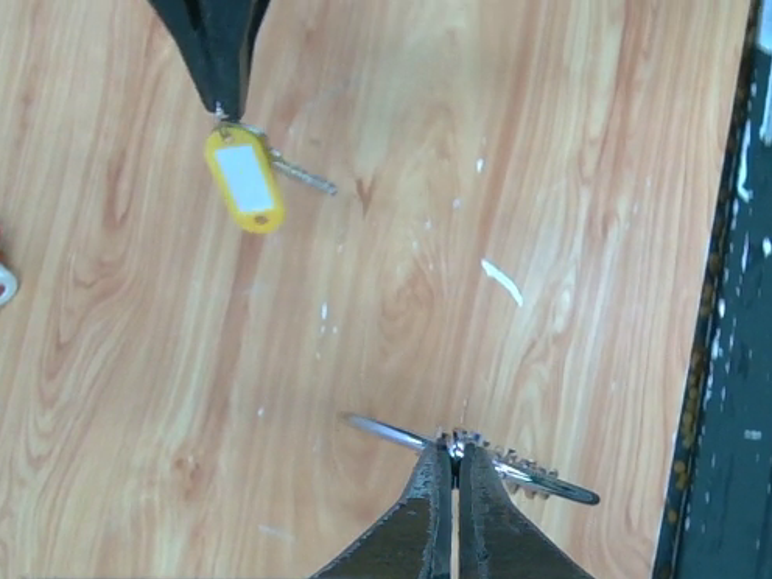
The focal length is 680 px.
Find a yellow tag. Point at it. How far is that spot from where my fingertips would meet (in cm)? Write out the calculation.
Where the fingertips would meet: at (457, 459), depth ≈ 14.9 cm
Yellow tag: at (234, 148), depth ≈ 25.3 cm
Forward = object depth − fingertip depth = 25.3 − 14.9 = 10.4 cm
Right of the fingertips ≈ -8.5 cm
Down from the fingertips ≈ -10.5 cm
Straight-line distance = √(forward² + right² + down²) = √(10.4² + (-8.5)² + (-10.5)²) = 17.0 cm
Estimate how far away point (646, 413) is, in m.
0.372
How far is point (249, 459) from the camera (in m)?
0.395
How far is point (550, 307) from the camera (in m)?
0.383
